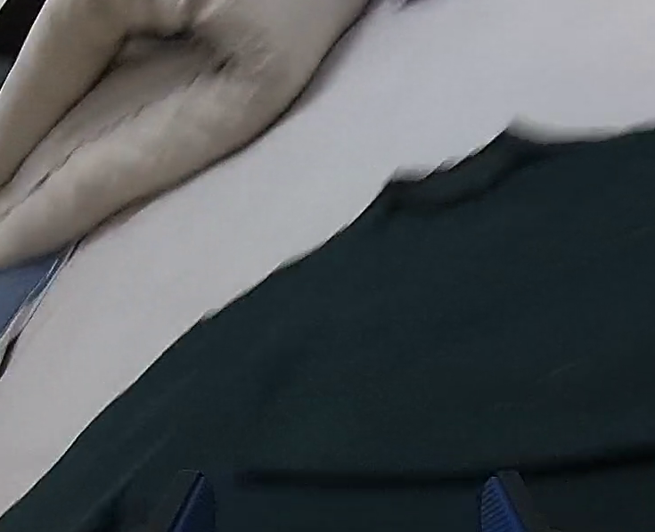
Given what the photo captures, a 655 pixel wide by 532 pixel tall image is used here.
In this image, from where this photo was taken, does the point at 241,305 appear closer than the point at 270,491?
No

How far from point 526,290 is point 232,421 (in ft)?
0.548

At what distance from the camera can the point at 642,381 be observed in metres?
0.160

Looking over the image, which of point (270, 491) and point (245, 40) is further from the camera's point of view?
point (245, 40)

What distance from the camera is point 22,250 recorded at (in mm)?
958

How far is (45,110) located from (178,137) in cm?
29.8

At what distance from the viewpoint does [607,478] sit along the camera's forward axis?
0.146 metres

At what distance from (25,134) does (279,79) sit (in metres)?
0.510

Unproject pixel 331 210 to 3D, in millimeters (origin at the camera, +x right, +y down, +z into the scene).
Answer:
(3, -42, 424)

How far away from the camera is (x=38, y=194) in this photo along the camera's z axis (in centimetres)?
87.7

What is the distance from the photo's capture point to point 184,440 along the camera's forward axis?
305mm

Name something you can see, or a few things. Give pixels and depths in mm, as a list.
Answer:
- dark green knit sweater (631, 339): 174 mm
- rolled beige duvet (182, 62): 712 mm

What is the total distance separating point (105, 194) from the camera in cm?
79.9

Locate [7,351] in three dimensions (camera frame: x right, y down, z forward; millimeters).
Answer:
(-554, 129, 836)

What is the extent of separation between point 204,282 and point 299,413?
0.237 meters

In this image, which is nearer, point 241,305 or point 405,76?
point 241,305

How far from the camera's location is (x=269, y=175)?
56.4cm

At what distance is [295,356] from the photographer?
0.981 ft
